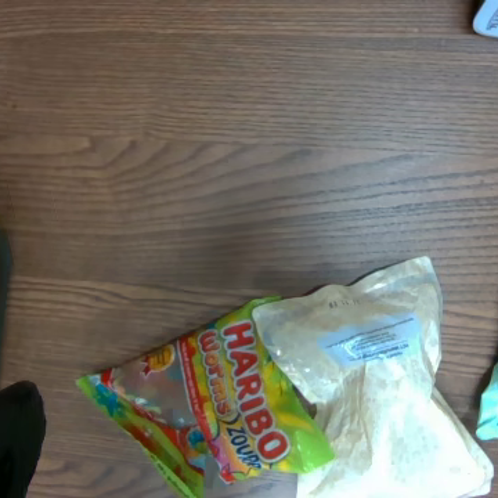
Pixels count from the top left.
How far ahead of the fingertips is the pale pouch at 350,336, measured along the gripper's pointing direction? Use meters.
0.190 meters
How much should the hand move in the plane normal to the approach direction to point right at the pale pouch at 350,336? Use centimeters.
right: 5.4 centimeters and down: 12.3 centimeters
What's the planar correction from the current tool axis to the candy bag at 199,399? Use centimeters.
left: 5.5 centimeters and down: 17.0 centimeters
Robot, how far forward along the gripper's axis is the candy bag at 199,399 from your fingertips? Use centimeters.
17.8 centimeters
